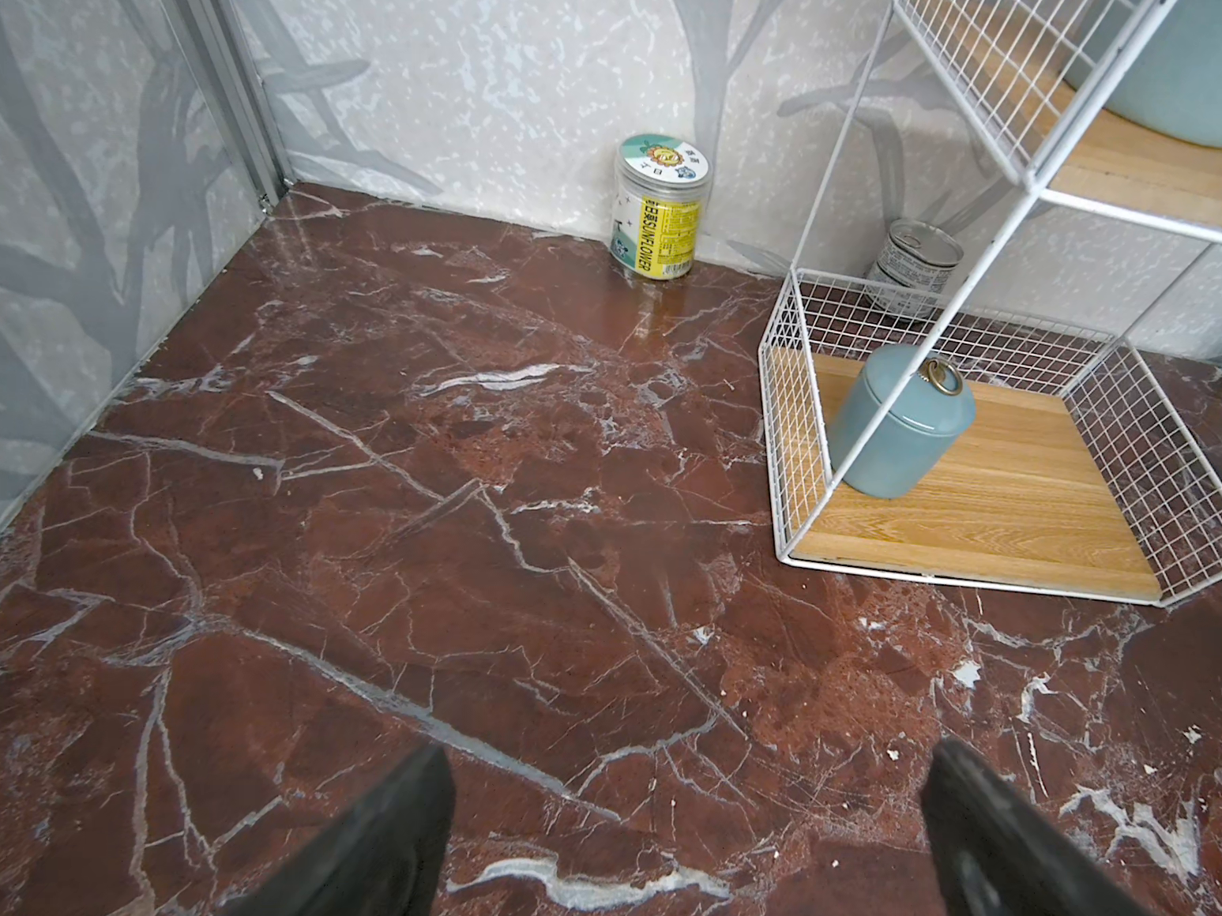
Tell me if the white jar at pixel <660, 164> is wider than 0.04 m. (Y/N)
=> Y.
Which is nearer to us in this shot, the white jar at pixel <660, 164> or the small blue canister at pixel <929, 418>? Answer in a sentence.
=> When the white jar at pixel <660, 164> and the small blue canister at pixel <929, 418> are compared by distance to the camera, the closer is the small blue canister.
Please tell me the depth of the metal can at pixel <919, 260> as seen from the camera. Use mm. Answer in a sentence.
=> The metal can at pixel <919, 260> is at a depth of 499 mm.
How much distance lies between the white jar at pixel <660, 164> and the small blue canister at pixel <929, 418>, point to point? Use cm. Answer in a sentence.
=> From the white jar at pixel <660, 164> to the small blue canister at pixel <929, 418> it is 29.5 cm.
